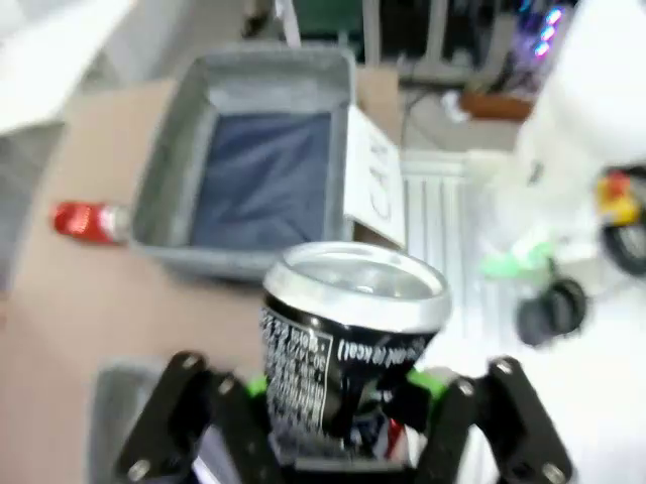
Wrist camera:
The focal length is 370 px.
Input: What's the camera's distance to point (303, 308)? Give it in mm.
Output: 94 mm, roughly.
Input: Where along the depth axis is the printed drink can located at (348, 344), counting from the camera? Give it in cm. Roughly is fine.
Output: I'd estimate 9 cm.
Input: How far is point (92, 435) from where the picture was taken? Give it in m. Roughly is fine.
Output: Roughly 0.26 m from the viewpoint.
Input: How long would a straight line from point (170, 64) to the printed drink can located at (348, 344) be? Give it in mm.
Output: I'd say 2250 mm.
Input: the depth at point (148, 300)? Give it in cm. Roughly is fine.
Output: I'd say 40 cm.
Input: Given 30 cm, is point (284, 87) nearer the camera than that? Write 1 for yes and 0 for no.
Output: 0
